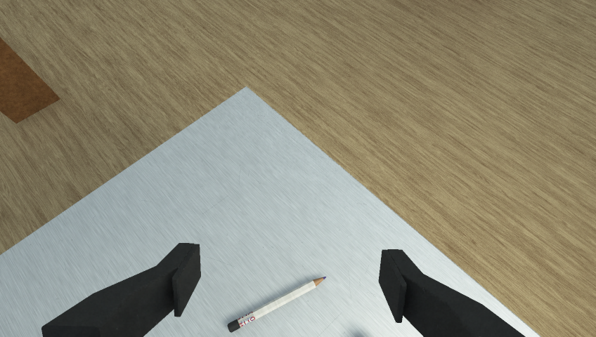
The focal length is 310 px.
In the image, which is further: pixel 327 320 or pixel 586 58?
pixel 586 58

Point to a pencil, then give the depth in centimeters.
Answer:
[273,305], 30.8 centimeters

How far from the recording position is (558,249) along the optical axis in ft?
4.167

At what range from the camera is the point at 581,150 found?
1.493m

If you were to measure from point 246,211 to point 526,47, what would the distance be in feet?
7.021

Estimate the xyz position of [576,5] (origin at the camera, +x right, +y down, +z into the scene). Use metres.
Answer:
(1.778, -1.043, 2.005)

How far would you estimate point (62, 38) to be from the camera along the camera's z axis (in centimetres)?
178.4

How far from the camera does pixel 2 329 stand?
0.988 ft

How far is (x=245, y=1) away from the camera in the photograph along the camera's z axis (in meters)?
1.968

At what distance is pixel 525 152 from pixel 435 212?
57.6cm

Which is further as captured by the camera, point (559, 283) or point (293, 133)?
point (559, 283)

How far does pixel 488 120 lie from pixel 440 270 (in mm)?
1509

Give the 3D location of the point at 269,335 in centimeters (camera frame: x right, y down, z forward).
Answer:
(-2.7, 16.1, 30.3)

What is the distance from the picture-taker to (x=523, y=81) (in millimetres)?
1694

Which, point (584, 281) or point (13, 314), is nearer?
point (13, 314)

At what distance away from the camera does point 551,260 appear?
1250 mm

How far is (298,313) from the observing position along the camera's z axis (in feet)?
1.024

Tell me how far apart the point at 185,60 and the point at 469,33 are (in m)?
1.649
